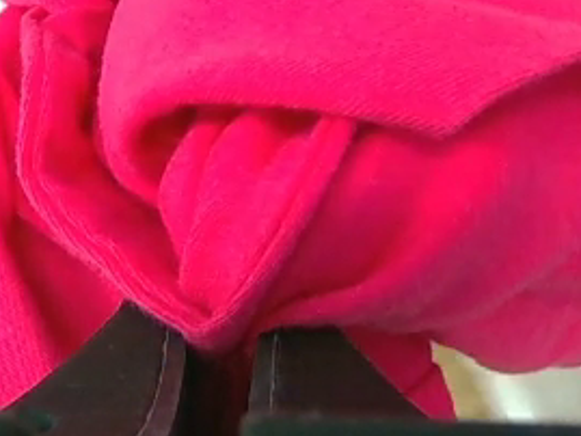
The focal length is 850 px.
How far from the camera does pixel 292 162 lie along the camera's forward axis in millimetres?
104

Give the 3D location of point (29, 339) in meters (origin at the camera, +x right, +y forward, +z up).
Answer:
(-0.039, 0.127, -0.018)

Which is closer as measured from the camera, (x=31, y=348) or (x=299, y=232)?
(x=299, y=232)

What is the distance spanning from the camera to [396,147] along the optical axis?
0.345 feet

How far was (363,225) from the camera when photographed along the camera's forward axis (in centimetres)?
10.4

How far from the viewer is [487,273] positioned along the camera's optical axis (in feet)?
0.37

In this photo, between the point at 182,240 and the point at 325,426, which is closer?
the point at 325,426

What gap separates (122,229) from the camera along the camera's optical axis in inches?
4.53

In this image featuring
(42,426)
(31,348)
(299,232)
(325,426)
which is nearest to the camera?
(325,426)

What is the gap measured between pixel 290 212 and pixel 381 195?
1.2 cm

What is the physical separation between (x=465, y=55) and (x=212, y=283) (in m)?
0.04

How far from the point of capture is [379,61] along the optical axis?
0.341 ft

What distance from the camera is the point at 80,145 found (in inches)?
4.88

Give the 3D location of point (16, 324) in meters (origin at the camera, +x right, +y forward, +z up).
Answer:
(-0.041, 0.128, -0.016)

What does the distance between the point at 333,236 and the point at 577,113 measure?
4.0cm

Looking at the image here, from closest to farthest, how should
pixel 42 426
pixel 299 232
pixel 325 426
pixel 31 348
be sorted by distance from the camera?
1. pixel 325 426
2. pixel 42 426
3. pixel 299 232
4. pixel 31 348

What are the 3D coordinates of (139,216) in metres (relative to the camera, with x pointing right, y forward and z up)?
(-0.021, 0.119, 0.000)

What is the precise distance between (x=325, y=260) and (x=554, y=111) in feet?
0.12

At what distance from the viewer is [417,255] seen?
0.11m

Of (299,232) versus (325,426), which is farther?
(299,232)

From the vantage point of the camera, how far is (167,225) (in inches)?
4.40

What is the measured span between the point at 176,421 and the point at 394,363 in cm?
4.7
